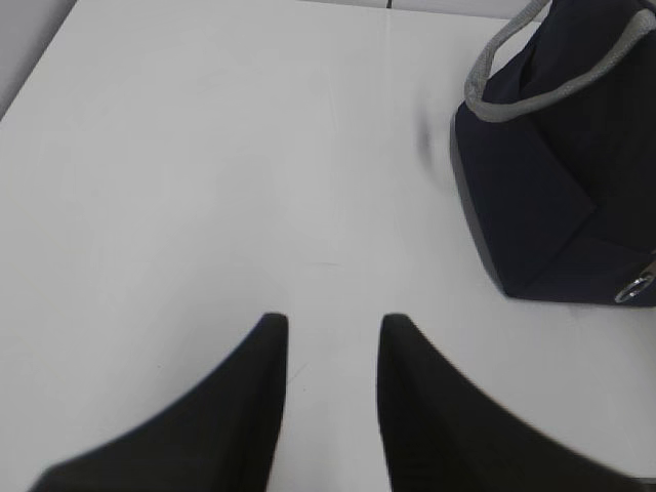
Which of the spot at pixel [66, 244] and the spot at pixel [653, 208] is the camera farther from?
The spot at pixel [66, 244]
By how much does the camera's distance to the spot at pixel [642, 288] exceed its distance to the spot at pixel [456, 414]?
30.2 centimetres
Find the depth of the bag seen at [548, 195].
35.6 centimetres
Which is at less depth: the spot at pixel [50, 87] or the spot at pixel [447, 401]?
The spot at pixel [447, 401]
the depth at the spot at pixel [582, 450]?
33.9 centimetres
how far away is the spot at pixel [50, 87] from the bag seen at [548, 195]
49.0 centimetres
